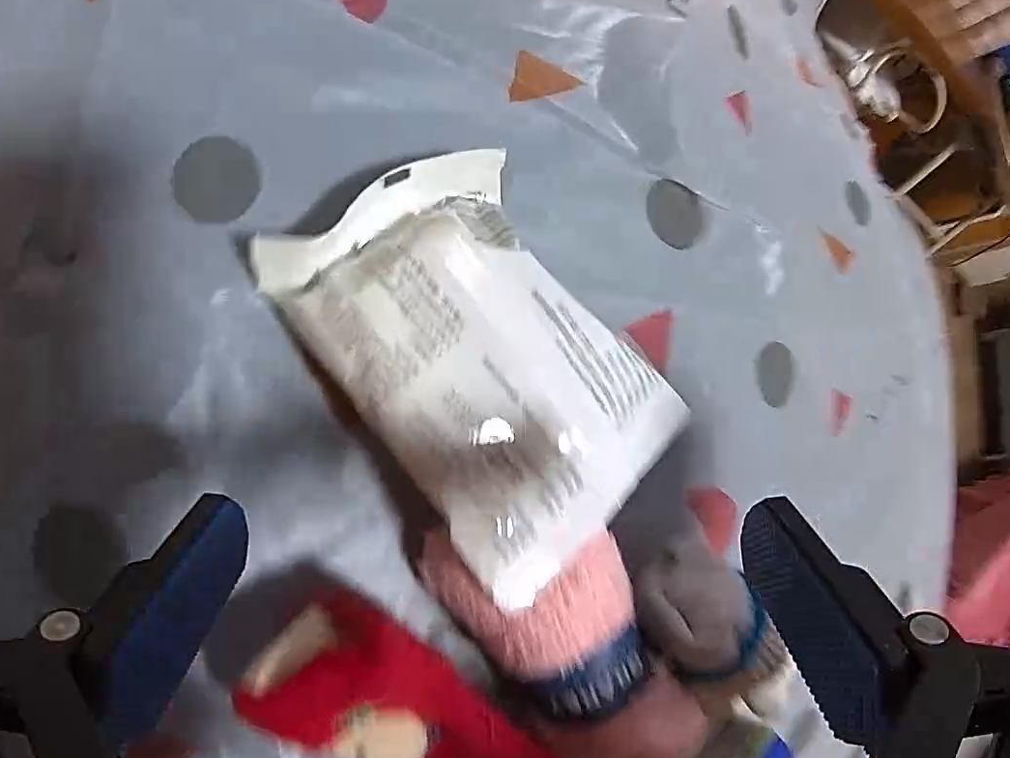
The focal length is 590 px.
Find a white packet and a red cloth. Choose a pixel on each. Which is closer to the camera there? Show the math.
White packet: at (527, 418), depth ≈ 16.3 cm
Red cloth: at (377, 697), depth ≈ 12.8 cm
Depths: 12.8 < 16.3
Answer: red cloth
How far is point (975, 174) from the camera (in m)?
1.281
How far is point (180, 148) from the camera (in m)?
0.162
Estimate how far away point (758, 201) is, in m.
0.287
